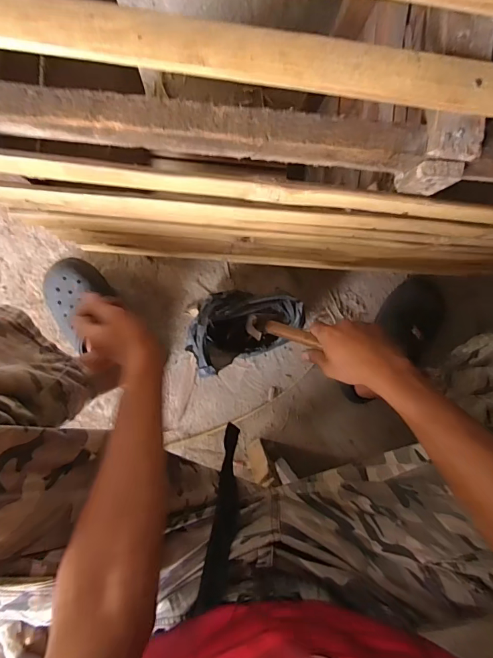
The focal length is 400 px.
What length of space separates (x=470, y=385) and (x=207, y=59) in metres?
0.536

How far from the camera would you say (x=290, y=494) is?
49.8cm

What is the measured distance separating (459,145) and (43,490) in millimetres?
426

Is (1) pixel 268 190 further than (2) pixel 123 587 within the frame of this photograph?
No

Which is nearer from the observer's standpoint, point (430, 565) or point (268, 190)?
point (268, 190)

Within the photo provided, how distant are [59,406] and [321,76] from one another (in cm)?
45.0

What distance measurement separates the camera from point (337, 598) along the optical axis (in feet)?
1.392

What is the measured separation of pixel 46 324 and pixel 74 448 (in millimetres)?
460

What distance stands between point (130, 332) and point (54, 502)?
7.52 inches

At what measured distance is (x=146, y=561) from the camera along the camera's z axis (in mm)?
345

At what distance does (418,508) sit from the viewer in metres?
0.440

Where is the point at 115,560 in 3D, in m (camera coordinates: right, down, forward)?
(-0.107, 0.190, 0.328)

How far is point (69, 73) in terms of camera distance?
0.312 m

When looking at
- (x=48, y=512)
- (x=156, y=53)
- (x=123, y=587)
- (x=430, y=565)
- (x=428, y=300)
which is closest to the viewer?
(x=156, y=53)

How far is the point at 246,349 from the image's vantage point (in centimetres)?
75.3

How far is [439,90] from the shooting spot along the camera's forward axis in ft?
0.751

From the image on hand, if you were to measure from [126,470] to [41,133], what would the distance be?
0.950 feet

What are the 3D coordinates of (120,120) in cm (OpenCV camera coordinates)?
(-7.4, -12.4, 23.7)

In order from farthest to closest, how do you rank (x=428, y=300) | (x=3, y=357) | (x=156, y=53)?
(x=428, y=300)
(x=3, y=357)
(x=156, y=53)

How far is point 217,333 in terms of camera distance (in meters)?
0.764

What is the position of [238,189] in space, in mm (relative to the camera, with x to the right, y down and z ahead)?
(-6, -97, 280)

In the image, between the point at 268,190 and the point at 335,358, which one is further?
the point at 335,358

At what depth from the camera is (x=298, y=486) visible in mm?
510
